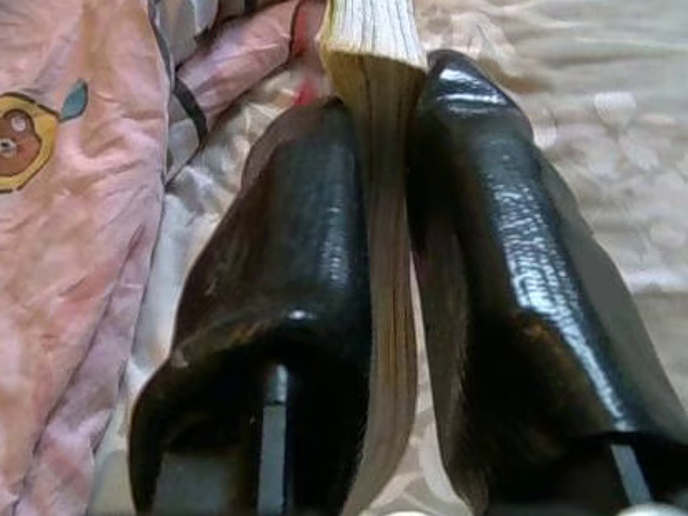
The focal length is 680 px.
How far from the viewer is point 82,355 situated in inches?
14.10

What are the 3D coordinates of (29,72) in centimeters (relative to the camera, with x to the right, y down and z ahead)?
(-22.0, -13.0, 46.6)

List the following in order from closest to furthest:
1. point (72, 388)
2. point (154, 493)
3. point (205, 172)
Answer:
point (154, 493) < point (72, 388) < point (205, 172)

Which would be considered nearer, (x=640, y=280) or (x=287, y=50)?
(x=640, y=280)

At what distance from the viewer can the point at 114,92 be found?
40.1 centimetres

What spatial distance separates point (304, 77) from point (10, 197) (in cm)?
21.2

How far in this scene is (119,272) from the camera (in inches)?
14.74

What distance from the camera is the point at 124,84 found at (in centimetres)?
40.1

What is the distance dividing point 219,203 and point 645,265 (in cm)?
26.6

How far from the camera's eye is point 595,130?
0.422 m

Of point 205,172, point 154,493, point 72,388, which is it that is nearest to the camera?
point 154,493

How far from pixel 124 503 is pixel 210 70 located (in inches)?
10.85

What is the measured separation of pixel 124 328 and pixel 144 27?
183 millimetres

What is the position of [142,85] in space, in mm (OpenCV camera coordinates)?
(-122, -105, 402)

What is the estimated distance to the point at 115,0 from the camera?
429 millimetres

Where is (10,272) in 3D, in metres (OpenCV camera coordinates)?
(-0.189, 0.007, 0.386)

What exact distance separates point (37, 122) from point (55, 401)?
19.3 cm

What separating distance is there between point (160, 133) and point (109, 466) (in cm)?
19.0

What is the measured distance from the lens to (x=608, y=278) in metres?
0.074

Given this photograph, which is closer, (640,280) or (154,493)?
(154,493)

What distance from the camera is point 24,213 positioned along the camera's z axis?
1.335 feet

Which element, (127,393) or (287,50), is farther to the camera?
(287,50)

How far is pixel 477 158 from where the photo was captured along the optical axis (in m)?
0.070
